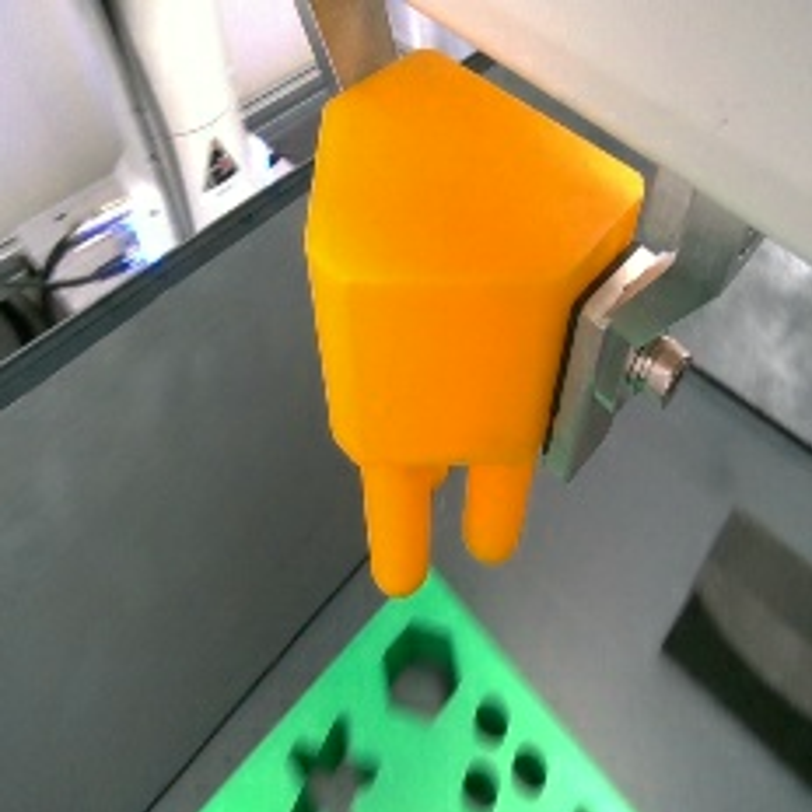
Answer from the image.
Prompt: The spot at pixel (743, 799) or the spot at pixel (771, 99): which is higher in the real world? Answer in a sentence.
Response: Of the spot at pixel (743, 799) and the spot at pixel (771, 99), the spot at pixel (771, 99) is higher.

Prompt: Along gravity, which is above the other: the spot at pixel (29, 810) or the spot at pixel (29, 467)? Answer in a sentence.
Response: Of the spot at pixel (29, 810) and the spot at pixel (29, 467), the spot at pixel (29, 467) is higher.

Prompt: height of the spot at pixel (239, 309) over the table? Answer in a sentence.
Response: Measured up from the table, the spot at pixel (239, 309) is at 14 centimeters.

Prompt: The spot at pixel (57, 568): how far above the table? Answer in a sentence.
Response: Measured up from the table, the spot at pixel (57, 568) is at 11 centimeters.

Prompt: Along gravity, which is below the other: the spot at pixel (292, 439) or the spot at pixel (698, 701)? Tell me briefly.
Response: The one that's lower is the spot at pixel (698, 701).

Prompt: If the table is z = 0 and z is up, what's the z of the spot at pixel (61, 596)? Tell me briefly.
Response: The spot at pixel (61, 596) is 10 centimeters above the table.

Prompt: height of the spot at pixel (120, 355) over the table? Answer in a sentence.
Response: Relative to the table, the height of the spot at pixel (120, 355) is 16 centimeters.

